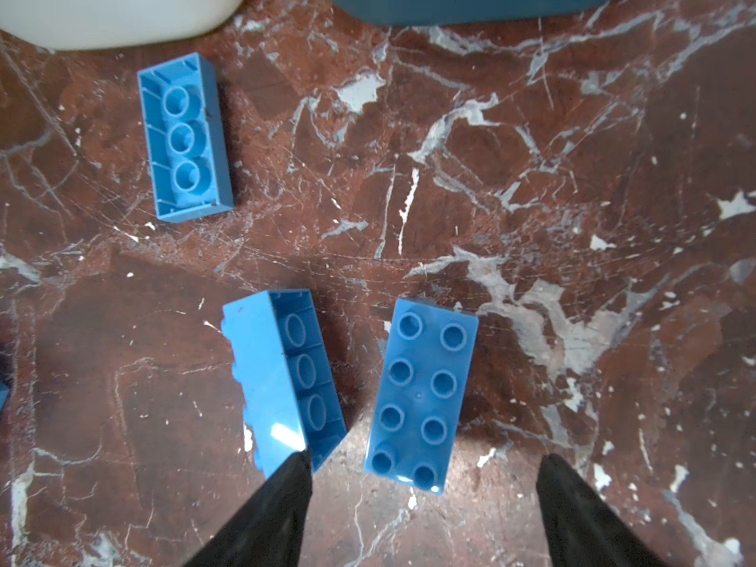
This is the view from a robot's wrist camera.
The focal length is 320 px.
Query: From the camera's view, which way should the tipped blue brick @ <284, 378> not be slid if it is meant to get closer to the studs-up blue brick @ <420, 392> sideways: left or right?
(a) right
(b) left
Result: (b) left
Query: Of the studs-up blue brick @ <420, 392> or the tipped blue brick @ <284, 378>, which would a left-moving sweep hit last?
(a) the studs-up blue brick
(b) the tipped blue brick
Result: (b) the tipped blue brick
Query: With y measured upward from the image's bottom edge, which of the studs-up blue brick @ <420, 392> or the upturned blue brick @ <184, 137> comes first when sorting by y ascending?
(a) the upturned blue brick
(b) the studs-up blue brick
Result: (b) the studs-up blue brick
